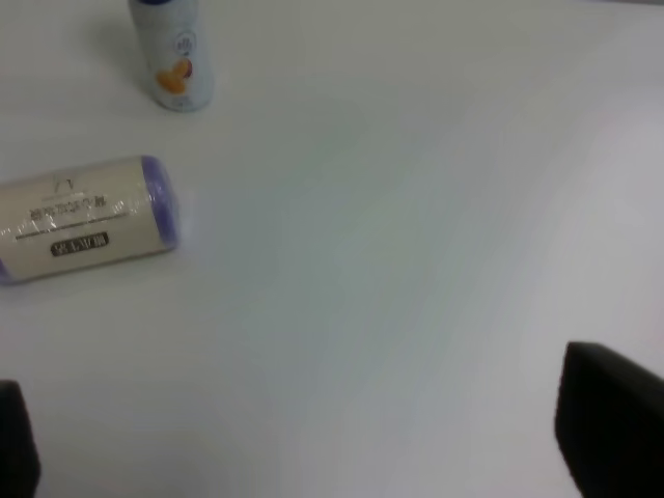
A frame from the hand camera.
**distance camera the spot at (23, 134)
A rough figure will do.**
The spot at (23, 134) has a depth from the camera of 497 millimeters.

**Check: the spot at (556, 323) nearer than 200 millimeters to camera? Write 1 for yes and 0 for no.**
0

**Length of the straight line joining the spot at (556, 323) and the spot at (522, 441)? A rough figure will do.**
As the crow flies, the spot at (556, 323) to the spot at (522, 441) is 87 millimeters.

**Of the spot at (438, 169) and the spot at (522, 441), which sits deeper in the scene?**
Of the spot at (438, 169) and the spot at (522, 441), the camera is farther from the spot at (438, 169).

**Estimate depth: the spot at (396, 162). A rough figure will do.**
The camera sees the spot at (396, 162) at a depth of 494 millimeters.

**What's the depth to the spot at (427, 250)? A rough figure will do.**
Along the camera's viewing axis, the spot at (427, 250) is 448 millimeters out.

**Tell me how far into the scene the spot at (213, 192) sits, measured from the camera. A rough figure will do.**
The image puts the spot at (213, 192) at a depth of 471 millimeters.

